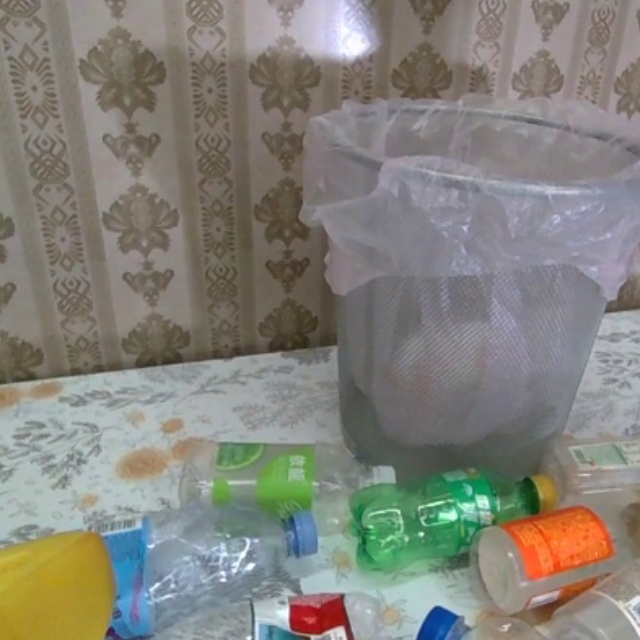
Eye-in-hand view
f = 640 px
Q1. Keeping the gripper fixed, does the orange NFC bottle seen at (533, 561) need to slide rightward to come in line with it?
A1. Nope

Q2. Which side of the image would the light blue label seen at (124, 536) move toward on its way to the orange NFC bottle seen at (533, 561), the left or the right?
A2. right

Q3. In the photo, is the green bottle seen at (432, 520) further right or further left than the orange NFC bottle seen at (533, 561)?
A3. left

